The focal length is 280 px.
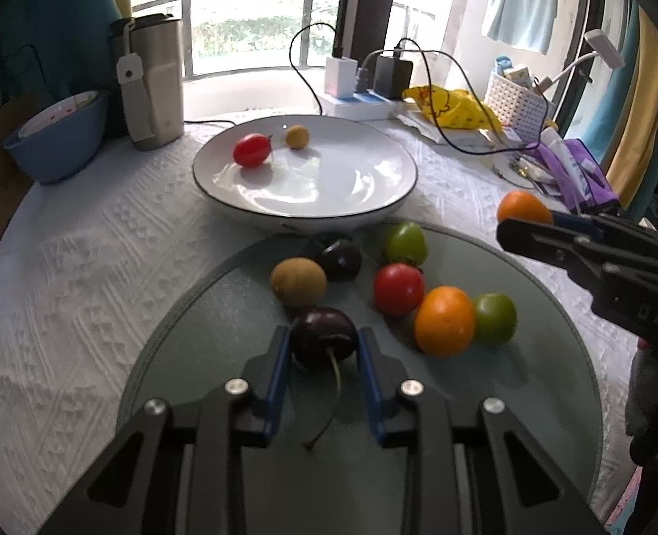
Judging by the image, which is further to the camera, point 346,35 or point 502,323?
point 346,35

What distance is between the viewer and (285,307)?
14.5cm

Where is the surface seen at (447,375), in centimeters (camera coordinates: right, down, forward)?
(6.3, 5.8, 12.8)

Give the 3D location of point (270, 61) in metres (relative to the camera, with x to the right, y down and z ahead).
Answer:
(-0.372, -1.355, 1.393)

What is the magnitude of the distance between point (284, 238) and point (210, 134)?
7.89 inches

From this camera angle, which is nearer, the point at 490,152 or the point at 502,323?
the point at 502,323

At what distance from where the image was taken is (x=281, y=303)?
5.76 inches

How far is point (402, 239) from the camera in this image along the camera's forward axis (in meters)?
0.15

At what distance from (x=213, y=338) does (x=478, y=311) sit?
5.51 inches

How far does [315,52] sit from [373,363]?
202.1cm

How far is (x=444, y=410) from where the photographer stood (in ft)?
0.21

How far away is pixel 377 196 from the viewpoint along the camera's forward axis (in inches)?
8.12

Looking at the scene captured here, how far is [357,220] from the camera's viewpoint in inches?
6.08

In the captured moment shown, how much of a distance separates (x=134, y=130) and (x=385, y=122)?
317mm

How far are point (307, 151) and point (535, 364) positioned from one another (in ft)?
0.86

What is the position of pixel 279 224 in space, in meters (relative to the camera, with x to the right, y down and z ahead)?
(-0.027, -0.024, 0.148)

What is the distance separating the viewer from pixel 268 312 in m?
0.14

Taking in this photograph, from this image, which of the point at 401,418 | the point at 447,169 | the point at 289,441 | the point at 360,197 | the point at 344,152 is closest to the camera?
the point at 401,418

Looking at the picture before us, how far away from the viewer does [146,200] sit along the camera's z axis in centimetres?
19.1

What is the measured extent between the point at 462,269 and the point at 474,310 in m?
0.05

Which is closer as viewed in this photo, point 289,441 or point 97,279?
point 289,441

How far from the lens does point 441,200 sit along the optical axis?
232mm

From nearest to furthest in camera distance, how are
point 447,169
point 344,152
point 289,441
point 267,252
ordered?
1. point 289,441
2. point 267,252
3. point 344,152
4. point 447,169
